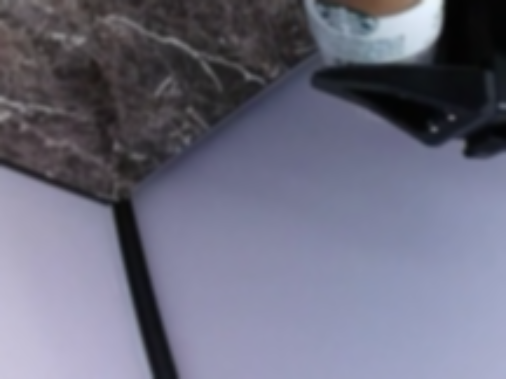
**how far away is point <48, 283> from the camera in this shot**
From the viewpoint of this photo, point <48, 283> is 27.5 inches away.

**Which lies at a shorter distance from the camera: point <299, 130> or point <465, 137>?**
Comparing point <299, 130> with point <465, 137>, the nearer to the camera is point <465, 137>.

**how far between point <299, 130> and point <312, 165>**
The real-world distance between point <299, 130> and point <312, 165> is approximately 2.6 inches.

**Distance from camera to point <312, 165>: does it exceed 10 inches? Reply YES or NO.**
YES

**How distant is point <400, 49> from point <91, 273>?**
Taking depth into account, point <91, 273> and point <400, 49> are 27.9 inches apart.

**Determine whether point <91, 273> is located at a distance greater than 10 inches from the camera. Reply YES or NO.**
YES

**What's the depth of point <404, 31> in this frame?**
The estimated depth of point <404, 31> from the camera is 6.7 inches.

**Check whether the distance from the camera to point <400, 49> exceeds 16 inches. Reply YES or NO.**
NO

